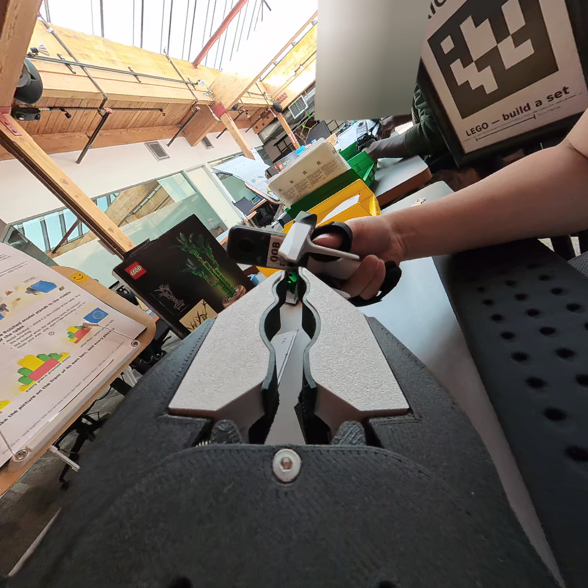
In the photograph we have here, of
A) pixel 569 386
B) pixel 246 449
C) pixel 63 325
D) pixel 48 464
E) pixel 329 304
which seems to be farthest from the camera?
pixel 48 464

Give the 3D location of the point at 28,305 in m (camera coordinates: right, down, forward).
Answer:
(-0.444, 0.019, 0.413)

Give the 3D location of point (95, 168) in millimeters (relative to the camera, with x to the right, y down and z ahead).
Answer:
(-3483, -2208, 4333)

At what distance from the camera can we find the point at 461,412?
0.064 m

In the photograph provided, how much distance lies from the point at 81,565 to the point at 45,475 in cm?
392.9

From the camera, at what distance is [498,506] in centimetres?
4.8

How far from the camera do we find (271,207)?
15.218ft

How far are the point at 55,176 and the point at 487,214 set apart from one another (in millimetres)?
3737

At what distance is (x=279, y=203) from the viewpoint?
4.414 ft

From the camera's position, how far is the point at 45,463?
2690mm

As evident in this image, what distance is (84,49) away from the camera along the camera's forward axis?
344.5 centimetres

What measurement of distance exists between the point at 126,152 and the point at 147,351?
5.071 metres

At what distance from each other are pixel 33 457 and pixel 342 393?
1.564ft

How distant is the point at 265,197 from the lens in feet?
4.330

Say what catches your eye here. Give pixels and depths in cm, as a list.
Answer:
- Lego box (184, 273): 50.1 cm
- perforated dark chair (525, 350): 18.2 cm
- instruction sheet (48, 350): 39.5 cm

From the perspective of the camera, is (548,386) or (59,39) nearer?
(548,386)

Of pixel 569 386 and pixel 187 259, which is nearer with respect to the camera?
pixel 569 386

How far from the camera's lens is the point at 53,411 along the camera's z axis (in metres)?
0.355
